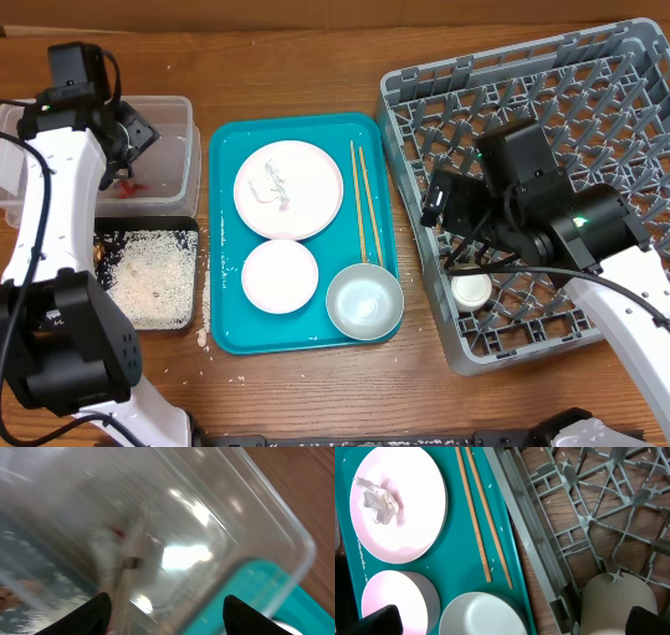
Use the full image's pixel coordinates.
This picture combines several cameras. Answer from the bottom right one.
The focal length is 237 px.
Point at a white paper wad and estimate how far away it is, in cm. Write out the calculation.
Pixel: (376, 501)
Opposite edges: (362, 477), (390, 518)
Size in pixels = √((390 - 362)² + (518 - 477)²) = 50 px
Actual size ≈ 8.1 cm
Depth = focal length · actual size / size in pixels = 237 · 8.1 / 50 = 38.4 cm
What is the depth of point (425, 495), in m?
0.355
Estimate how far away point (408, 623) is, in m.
0.366
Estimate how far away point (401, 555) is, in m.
0.371
